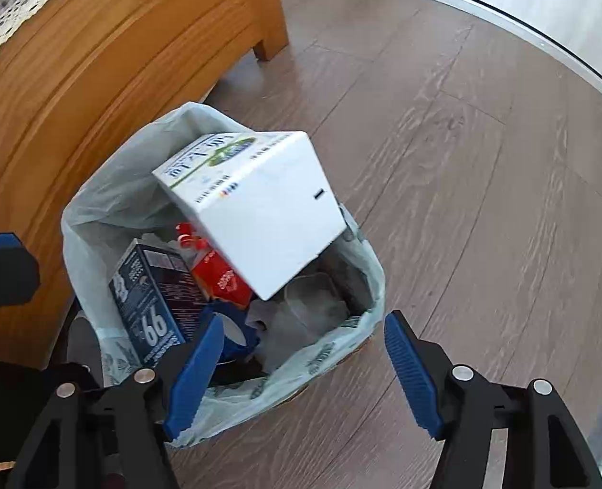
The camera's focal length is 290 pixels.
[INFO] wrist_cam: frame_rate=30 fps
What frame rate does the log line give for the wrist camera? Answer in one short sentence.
The log gives a frame rate of 30 fps.
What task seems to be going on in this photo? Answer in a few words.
Handling trash with a gripper
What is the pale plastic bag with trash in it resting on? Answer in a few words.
On the wood-look floor
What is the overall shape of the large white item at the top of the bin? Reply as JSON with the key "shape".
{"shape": "box"}
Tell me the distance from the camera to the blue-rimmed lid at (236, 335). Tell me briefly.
Close to 22.5 cm.
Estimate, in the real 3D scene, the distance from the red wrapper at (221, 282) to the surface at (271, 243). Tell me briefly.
That's roughly 10.6 cm.
